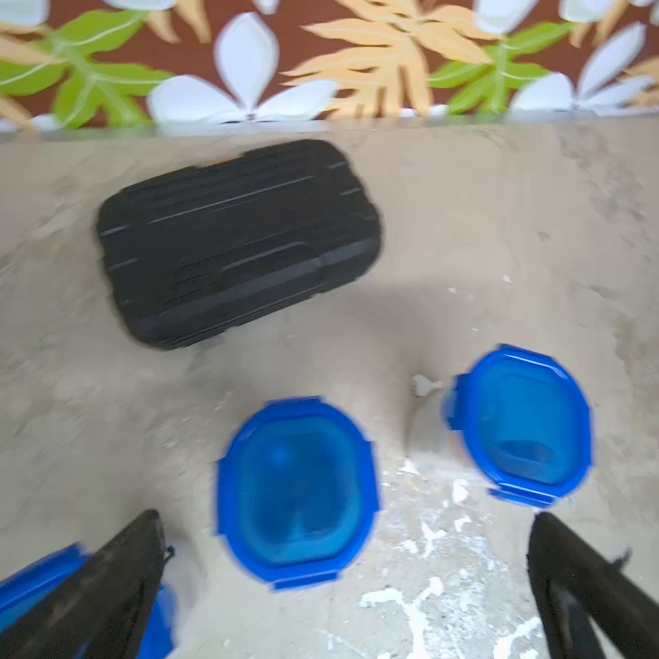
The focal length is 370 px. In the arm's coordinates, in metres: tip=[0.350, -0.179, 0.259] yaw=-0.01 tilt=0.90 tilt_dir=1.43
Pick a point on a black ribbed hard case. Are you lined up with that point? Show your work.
Black ribbed hard case: at (238, 239)
Going straight down, the gripper lands at: (315, 519)
Gap right in the image ≈ -0.068 m
Gap up in the image ≈ 0.205 m
Image right, in the arm's axes = (cos(yaw), sin(yaw)) = (cos(-0.01), sin(-0.01)) = (1.000, -0.010)
Image up, in the arm's axes = (-sin(yaw), cos(yaw)) = (0.010, 1.000)
Move = gap right × image right + gap up × image up = -0.068 × (1.000, -0.010) + 0.205 × (0.010, 1.000) = (-0.066, 0.206) m
Goal = tip + move = (0.350, -0.179) + (-0.066, 0.206) = (0.284, 0.027) m
Length of the move = √((-0.066)² + 0.206²) = 0.216 m
Lined up (within 0.02 m)? 0.216 ≥ 0.02, so no
